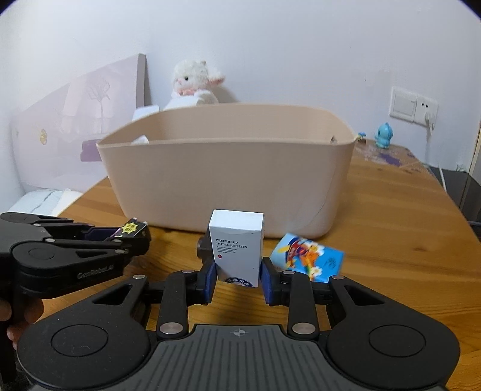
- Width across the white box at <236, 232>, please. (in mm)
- 27mm.
